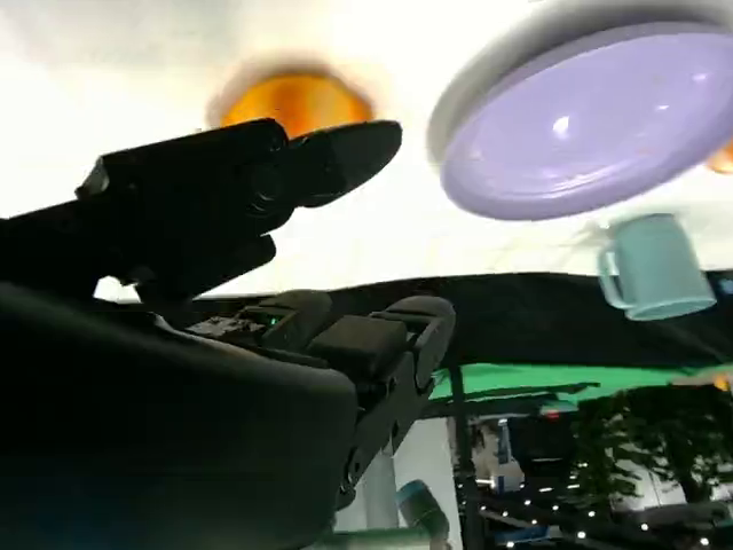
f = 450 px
camera depth of the point at (30, 189): 33 centimeters.
the point at (593, 445)–the point at (30, 189) distance: 441 centimeters.
shallower of the point at (593, 445) and the point at (498, 338): The point at (498, 338).
camera proximity the point at (559, 57) vs the point at (582, 486): The point at (559, 57).
lens-to-point at (28, 76) distance: 23 centimeters.
depth of the point at (333, 114): 25 centimeters.
spatial distance the point at (333, 114) to the point at (498, 338): 71 centimeters.
